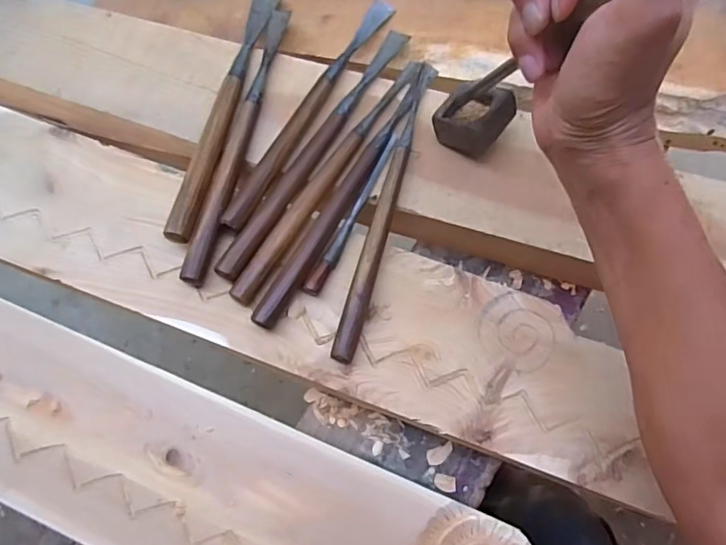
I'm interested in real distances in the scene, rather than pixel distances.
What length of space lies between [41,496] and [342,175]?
0.304 meters

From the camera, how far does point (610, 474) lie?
369 mm

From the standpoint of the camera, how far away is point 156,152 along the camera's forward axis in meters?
0.449

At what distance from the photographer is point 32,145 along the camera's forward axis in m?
0.433

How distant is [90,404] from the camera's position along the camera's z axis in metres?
0.373

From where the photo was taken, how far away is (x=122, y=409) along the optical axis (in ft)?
1.219

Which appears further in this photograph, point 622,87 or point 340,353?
point 340,353

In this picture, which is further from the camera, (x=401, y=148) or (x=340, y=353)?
(x=401, y=148)

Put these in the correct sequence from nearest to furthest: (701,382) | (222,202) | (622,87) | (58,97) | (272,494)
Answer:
(622,87) < (701,382) < (272,494) < (222,202) < (58,97)

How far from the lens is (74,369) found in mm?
379

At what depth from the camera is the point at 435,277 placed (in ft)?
1.345

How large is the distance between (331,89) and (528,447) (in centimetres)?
31.4

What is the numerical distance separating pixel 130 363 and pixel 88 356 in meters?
0.031

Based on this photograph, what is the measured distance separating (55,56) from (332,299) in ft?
1.064

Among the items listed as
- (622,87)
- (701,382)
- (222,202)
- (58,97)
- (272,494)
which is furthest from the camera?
(58,97)

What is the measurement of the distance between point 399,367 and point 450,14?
323 millimetres

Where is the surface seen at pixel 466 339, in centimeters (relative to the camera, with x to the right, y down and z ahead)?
(7.6, 5.0, 39.6)

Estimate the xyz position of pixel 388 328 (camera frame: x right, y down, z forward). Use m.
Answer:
(0.019, 0.041, 0.397)

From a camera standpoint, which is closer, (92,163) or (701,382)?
(701,382)

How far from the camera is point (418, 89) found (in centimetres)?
44.6

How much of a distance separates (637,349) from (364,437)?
0.700 ft

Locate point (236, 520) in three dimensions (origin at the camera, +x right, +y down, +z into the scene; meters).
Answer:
(-0.083, 0.162, 0.353)

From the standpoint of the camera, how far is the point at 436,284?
408 mm
